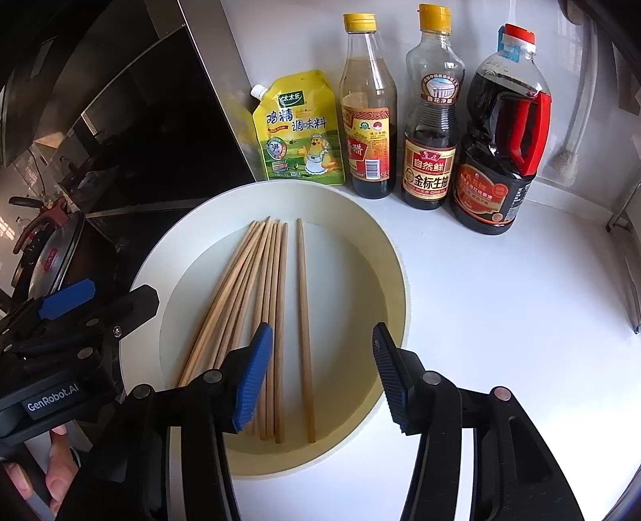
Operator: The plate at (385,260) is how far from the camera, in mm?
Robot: 210 mm
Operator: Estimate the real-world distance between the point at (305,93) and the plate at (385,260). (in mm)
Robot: 251 mm
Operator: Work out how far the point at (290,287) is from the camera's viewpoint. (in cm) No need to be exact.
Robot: 25 cm
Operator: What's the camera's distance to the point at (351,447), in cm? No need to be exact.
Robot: 18 cm
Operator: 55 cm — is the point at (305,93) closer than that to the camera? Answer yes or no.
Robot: yes
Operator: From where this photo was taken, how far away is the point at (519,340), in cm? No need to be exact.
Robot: 19 cm
